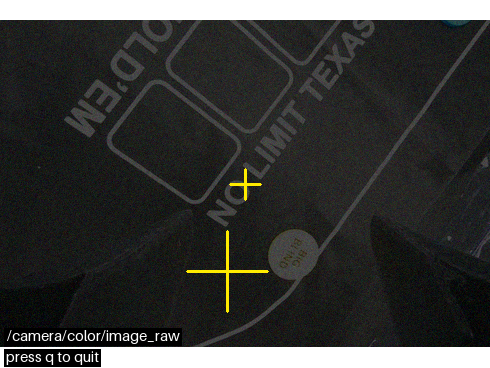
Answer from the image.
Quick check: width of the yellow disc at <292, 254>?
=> 2.0 in.
